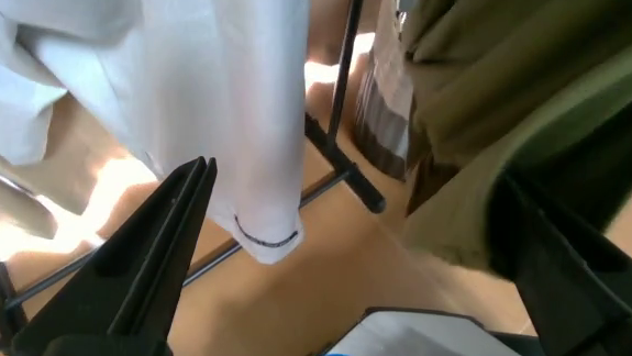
The distance between the camera and the surface at (108, 222) comes out to 733 millimetres.
The distance from the camera to the surface at (1, 181) is 553 millimetres.
The surface at (71, 229) appears at a camera distance of 701 millimetres.
The depth at the surface at (64, 149) is 596 millimetres.
Checking the surface at (217, 236) against the surface at (68, 137), the one with less depth is the surface at (68, 137).
In camera coordinates, the surface at (339, 11) has a depth of 734 millimetres.
